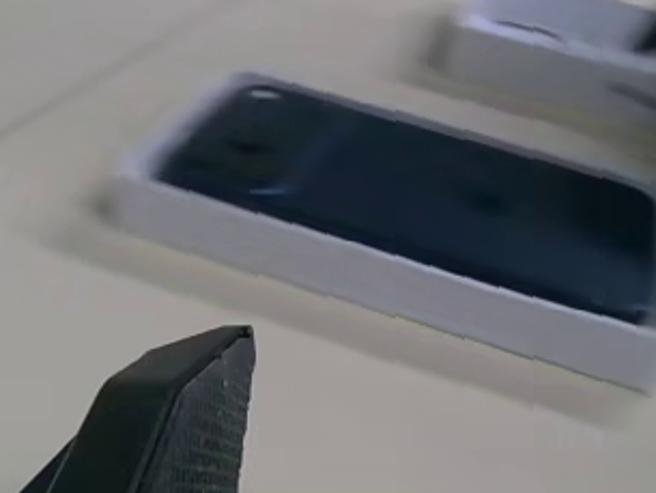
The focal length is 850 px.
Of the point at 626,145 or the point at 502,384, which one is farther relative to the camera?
the point at 626,145

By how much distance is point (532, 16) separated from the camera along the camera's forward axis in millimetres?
428

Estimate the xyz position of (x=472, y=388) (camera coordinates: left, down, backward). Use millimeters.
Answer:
(-39, 38, -226)

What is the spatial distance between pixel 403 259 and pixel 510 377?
0.044 m

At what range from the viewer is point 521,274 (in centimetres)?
23.3

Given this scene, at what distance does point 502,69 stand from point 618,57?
5.2 centimetres

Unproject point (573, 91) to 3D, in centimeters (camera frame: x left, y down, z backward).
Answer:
(-11.1, -7.0, -37.9)

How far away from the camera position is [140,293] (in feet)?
0.794

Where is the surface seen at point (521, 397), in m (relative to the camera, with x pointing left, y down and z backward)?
(-0.052, 0.041, -0.225)

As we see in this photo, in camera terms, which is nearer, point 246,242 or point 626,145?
point 246,242

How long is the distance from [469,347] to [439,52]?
21.9 centimetres

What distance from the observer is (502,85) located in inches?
15.46

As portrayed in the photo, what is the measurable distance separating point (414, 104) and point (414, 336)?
0.156m

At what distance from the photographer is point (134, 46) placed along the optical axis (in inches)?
14.60

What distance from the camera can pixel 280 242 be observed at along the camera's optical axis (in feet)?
0.795

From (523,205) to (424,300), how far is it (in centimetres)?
5.1

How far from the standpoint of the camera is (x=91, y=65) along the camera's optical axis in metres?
0.350

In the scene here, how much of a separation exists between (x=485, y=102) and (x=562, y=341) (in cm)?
17.6

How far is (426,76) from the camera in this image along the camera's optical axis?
0.395 m

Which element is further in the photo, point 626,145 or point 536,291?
point 626,145

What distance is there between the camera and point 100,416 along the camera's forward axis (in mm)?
74
